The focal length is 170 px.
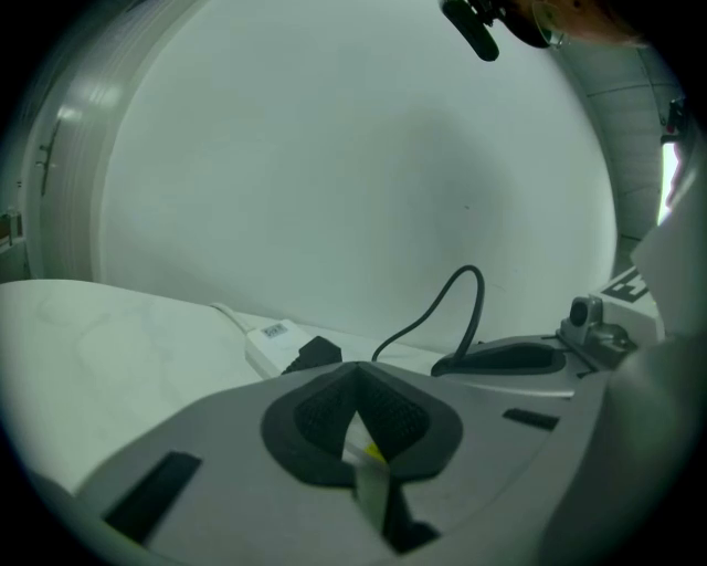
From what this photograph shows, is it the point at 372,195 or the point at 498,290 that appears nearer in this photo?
the point at 372,195

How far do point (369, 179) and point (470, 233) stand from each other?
0.177m

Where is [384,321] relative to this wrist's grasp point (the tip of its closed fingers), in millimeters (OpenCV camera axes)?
(45, 15, 180)

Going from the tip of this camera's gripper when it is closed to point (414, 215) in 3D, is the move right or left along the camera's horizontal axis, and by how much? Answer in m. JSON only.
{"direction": "right", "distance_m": 0.074}

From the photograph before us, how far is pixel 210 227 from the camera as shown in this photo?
0.618 feet

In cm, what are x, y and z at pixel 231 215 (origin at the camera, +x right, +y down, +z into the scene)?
(-16.9, -9.2, 18.8)

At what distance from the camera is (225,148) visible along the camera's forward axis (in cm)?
14.6

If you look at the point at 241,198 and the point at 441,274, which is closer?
the point at 241,198

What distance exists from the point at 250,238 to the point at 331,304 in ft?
0.515

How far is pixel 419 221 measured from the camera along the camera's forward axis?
21.7cm

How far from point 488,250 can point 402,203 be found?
0.588 ft

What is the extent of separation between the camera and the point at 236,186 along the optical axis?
172 mm

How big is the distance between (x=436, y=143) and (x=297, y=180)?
0.188 m

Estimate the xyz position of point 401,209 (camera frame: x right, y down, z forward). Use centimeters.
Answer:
(6.2, -9.8, 20.8)

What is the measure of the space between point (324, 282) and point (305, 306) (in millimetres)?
54

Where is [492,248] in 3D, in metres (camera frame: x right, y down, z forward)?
(0.239, -0.060, 0.241)

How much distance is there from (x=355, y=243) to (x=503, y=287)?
1.023 ft

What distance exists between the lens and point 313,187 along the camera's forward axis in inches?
7.32

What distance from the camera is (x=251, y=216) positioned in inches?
7.54

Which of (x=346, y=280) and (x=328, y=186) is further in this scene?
(x=346, y=280)

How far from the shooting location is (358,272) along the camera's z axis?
246 millimetres

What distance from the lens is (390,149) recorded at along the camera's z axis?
17.3 centimetres

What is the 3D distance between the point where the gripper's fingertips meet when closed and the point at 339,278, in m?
0.152

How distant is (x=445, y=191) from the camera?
200 mm
